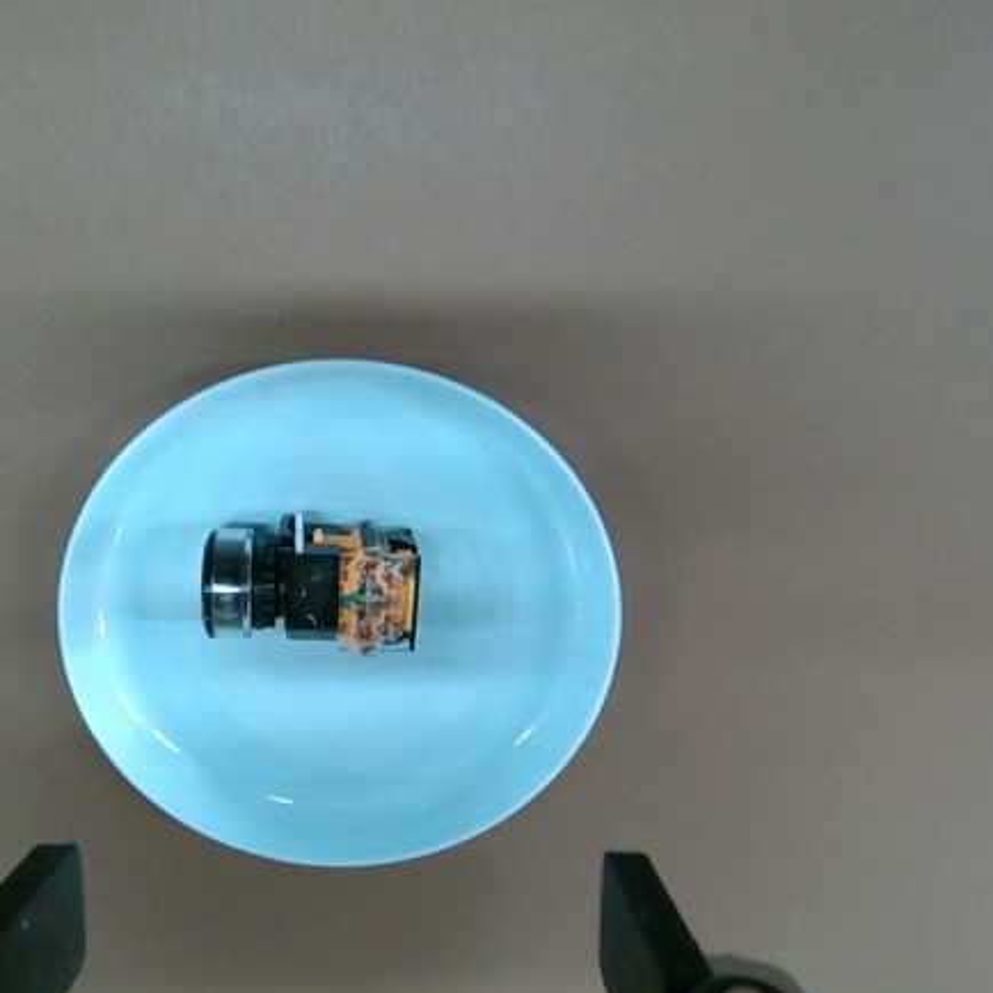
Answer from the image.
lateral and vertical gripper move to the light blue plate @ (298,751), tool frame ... left 0.028 meters and down 0.034 meters
